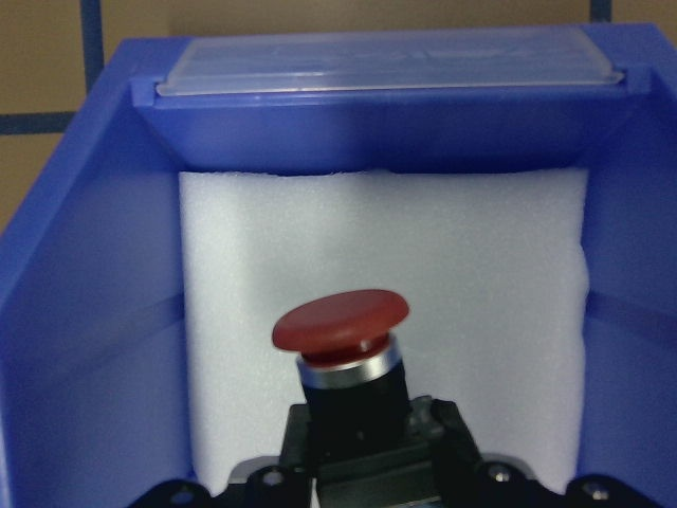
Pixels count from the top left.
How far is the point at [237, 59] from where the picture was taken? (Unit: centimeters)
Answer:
17.5
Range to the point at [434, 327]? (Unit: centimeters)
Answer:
21.3
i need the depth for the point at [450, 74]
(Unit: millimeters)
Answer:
168
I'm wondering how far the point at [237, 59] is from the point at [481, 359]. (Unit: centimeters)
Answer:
15.6
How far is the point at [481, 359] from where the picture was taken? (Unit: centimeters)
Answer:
21.3
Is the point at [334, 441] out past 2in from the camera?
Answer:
yep
